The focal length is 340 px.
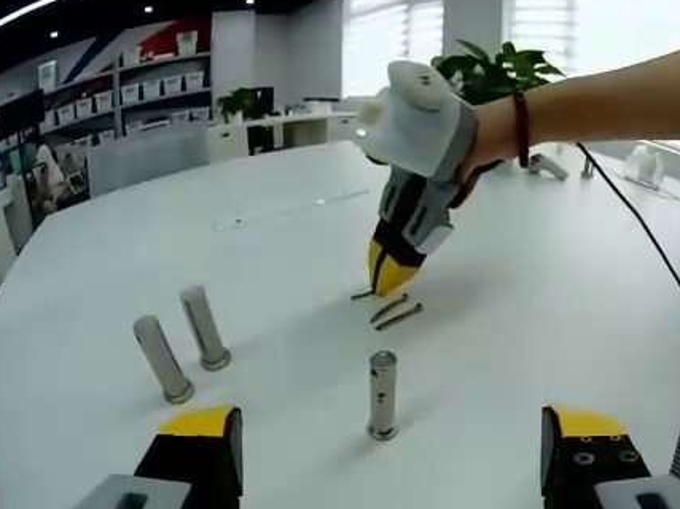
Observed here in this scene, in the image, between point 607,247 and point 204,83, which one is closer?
point 607,247

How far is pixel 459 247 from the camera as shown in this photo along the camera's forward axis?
1.332 ft

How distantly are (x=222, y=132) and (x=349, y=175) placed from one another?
7.709 ft

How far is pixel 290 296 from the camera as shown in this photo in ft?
1.065

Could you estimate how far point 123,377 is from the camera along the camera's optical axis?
0.224 metres

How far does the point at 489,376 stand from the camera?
0.703ft

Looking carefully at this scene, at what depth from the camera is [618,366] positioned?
0.194 meters

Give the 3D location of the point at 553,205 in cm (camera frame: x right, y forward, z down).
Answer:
(41.3, 55.9, -9.9)

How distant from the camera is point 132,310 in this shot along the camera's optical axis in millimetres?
309

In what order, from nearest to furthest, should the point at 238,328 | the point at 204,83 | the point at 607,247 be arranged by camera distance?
1. the point at 238,328
2. the point at 607,247
3. the point at 204,83

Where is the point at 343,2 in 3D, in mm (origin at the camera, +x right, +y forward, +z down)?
(-85, 3535, -3320)

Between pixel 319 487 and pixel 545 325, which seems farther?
pixel 545 325

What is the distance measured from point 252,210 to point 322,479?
1.545 feet

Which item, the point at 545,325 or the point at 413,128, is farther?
the point at 545,325

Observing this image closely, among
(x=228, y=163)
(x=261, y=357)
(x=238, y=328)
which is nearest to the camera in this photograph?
(x=261, y=357)

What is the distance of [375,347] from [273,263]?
0.594 ft

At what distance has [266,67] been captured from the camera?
4758 millimetres

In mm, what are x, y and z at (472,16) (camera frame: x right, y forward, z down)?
(1032, 2168, -2042)

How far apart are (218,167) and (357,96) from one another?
3.394 m

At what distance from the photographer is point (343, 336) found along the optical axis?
269mm

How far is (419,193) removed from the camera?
0.910 feet

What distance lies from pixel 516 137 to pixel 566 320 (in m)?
0.175

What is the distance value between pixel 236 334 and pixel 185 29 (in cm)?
564.0
